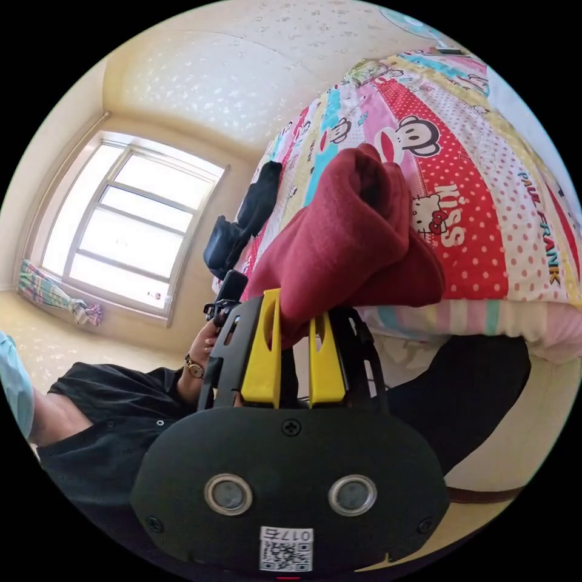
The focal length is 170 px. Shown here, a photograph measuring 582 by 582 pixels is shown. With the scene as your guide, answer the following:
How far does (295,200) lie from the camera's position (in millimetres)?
502

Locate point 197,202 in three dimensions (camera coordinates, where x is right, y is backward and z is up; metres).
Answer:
(-1.049, -1.558, 1.058)

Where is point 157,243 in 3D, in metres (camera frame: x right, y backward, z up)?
(-1.338, -1.329, 0.533)

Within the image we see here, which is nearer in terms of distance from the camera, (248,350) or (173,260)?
(248,350)

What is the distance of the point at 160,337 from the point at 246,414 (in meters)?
1.746

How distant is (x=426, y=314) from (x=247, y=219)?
0.723 m

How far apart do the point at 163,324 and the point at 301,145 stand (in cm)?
170.3

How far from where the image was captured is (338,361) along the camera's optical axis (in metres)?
0.071

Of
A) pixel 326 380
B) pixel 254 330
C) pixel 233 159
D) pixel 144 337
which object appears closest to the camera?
pixel 326 380

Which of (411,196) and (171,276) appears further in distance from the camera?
(171,276)

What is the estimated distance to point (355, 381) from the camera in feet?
0.207

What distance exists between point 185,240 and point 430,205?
1851mm

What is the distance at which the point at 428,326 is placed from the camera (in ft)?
0.582

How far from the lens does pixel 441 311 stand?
15.9 cm

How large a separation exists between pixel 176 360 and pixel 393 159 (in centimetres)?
183.7

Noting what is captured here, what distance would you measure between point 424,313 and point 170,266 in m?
1.883

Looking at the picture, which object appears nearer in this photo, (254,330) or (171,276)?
(254,330)

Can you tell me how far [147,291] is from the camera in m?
1.276

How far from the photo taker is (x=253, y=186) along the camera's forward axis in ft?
2.101

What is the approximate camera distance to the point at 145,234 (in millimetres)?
1245

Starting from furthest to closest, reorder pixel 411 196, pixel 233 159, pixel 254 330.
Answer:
pixel 233 159, pixel 411 196, pixel 254 330

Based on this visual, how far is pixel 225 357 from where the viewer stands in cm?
7.2

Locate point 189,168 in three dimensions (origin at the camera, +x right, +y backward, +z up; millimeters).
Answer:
(-1171, -1402, 1463)
